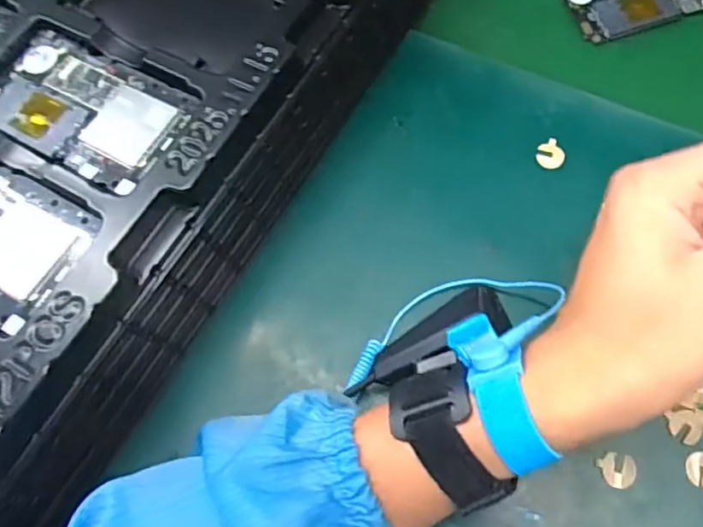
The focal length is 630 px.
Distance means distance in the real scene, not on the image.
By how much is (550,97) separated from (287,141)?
7.02 inches

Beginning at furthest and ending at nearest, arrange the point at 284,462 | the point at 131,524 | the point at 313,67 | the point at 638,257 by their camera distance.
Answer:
the point at 313,67
the point at 131,524
the point at 284,462
the point at 638,257

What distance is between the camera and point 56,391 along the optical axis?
319 mm

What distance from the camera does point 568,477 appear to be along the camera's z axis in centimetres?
32.2

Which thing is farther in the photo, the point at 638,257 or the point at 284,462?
the point at 284,462

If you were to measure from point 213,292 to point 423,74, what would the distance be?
207mm

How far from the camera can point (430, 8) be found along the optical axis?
471mm

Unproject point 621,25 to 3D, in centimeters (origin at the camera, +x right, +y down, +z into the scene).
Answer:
(19.6, -17.4, 43.0)

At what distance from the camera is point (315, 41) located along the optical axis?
0.368m

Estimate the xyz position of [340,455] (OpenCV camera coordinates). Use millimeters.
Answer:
(-3, 80, 270)

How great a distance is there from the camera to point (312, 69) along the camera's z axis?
1.223 feet

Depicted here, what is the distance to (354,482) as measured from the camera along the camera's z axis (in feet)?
0.871

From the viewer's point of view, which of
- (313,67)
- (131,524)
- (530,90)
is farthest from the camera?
(530,90)

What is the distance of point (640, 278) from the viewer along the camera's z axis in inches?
8.83

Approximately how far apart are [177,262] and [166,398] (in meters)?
0.091

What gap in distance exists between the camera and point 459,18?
470 millimetres

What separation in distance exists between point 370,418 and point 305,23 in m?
0.223

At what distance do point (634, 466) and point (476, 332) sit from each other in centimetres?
13.3

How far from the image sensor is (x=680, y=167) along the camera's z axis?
0.765 feet

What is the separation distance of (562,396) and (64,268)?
25.1 cm

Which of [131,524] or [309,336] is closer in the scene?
[131,524]

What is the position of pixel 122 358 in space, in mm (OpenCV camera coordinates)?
(-117, 49, 349)

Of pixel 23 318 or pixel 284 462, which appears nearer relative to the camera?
pixel 284 462
